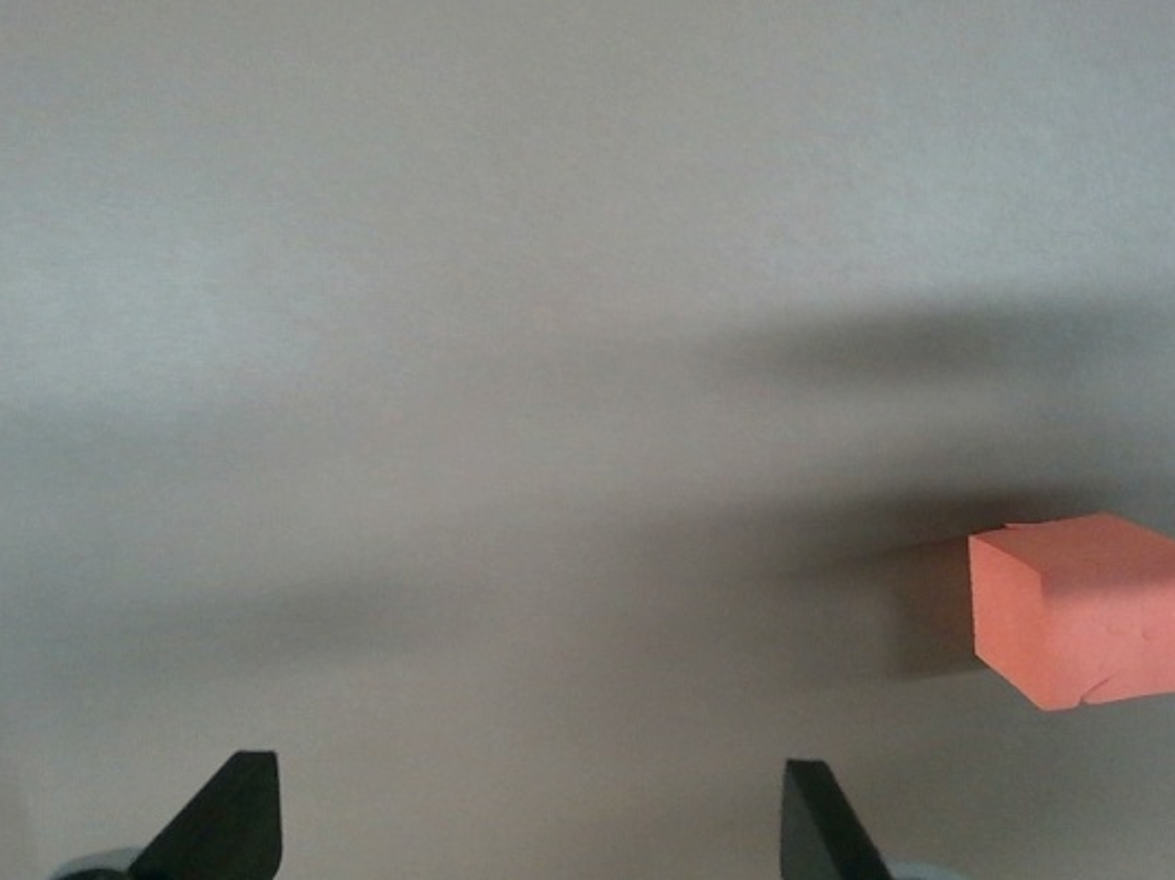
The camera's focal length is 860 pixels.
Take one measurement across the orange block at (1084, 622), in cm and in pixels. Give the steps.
Actual size ≈ 7.9 cm
Opposite edges: (1077, 518), (1091, 703)
Size in pixels = sqrt((1091 - 1077)^2 + (703 - 518)^2) = 186 px
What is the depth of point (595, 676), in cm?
39.1
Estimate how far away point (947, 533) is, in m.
0.379
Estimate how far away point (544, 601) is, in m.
0.384
